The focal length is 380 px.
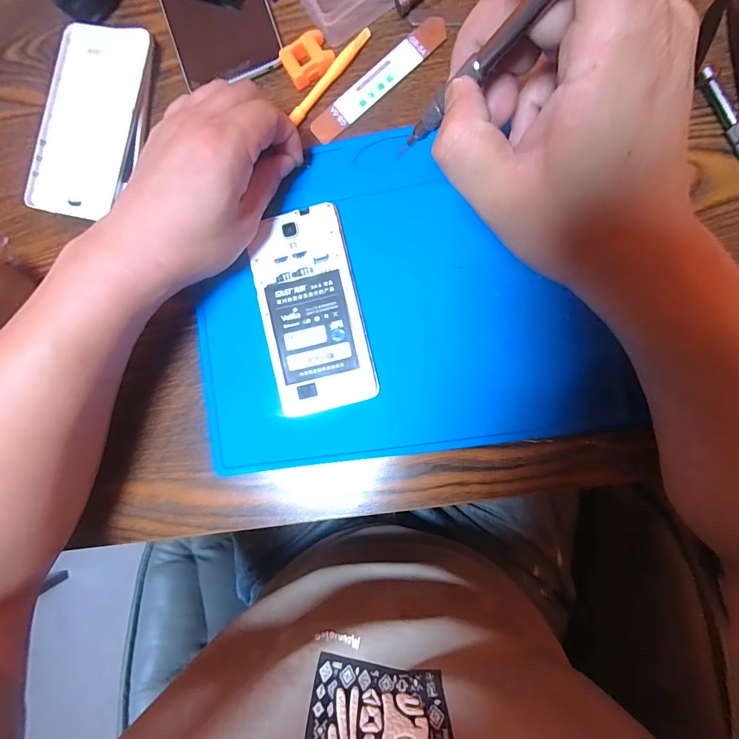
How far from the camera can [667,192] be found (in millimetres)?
142

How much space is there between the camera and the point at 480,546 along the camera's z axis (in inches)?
17.95

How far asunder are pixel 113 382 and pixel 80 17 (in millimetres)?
291

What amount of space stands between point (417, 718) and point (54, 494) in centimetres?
26.8

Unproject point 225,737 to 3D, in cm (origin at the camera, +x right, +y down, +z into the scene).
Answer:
(-7.9, 20.3, 20.7)

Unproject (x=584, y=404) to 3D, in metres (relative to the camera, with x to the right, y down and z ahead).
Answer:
(0.143, 0.024, 0.249)

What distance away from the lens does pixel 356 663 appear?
0.270m

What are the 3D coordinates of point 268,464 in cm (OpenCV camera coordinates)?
(-7.6, 7.1, 28.2)

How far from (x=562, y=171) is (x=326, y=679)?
32.2 centimetres

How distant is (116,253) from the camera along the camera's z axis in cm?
21.0

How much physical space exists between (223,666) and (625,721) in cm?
25.8

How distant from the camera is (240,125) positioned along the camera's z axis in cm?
21.0

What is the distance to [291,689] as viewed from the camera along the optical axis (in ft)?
0.788

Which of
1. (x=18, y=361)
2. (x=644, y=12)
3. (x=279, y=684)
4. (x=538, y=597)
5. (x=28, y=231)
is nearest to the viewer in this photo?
(x=644, y=12)

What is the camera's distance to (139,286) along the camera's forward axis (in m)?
0.215

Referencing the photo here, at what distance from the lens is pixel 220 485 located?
0.281 metres

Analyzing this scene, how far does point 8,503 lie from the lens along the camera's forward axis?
0.684 ft

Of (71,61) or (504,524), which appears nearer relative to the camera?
(71,61)

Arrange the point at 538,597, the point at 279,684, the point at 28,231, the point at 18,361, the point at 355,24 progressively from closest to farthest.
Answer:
the point at 18,361
the point at 279,684
the point at 355,24
the point at 28,231
the point at 538,597

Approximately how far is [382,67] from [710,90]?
21.8cm

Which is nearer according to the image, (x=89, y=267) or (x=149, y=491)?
(x=89, y=267)

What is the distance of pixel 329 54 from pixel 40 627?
1509 mm

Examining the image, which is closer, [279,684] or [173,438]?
[279,684]
